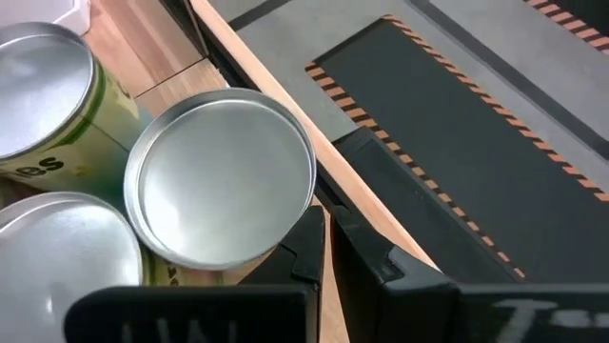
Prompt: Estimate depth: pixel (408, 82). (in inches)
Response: Around 45.7 inches.

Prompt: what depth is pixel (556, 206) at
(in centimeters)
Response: Around 99.4 centimeters.

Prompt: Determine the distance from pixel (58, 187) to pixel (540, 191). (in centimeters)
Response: Around 124.9 centimeters.

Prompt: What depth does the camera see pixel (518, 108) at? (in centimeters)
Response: Around 113.7 centimeters.

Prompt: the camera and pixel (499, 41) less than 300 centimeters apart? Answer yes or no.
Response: Yes.

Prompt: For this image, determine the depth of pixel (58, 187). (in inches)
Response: Around 5.5 inches.

